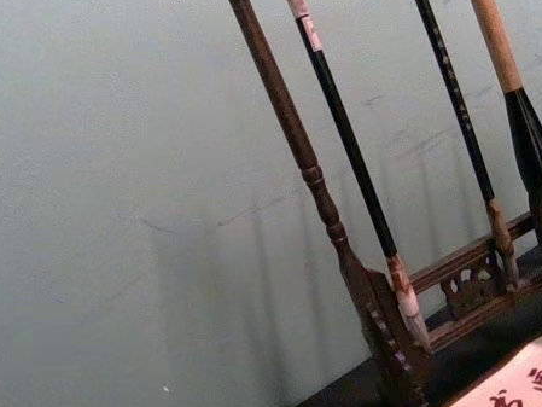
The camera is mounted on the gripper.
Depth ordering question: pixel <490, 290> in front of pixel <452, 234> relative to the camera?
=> Yes.
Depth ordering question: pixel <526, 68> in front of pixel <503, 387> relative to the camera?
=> No.
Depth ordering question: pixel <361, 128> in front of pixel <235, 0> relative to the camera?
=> No.
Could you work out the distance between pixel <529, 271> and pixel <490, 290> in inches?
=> 1.6 inches.
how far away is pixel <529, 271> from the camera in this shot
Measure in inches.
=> 12.6 inches.
